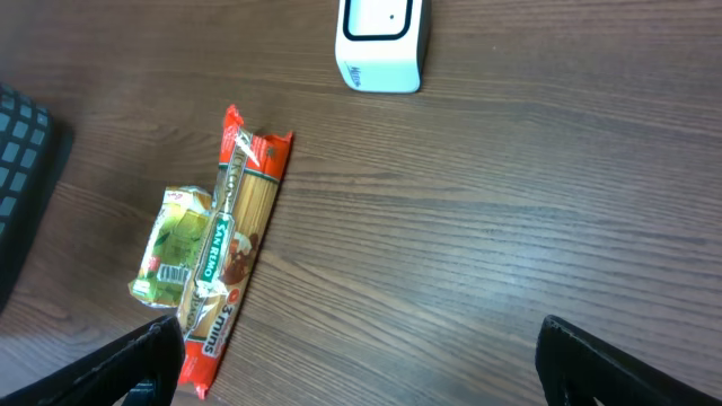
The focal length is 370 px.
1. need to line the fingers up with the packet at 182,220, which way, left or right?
left
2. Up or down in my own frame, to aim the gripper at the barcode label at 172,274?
down
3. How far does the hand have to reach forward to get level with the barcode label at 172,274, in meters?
approx. 0.256 meters
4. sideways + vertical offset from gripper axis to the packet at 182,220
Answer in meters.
left by 0.200 meters and down by 0.119 meters
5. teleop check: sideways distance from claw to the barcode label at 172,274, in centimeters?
left by 20.5 centimeters
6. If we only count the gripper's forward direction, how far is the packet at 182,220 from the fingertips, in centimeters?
approx. 29.2 centimeters
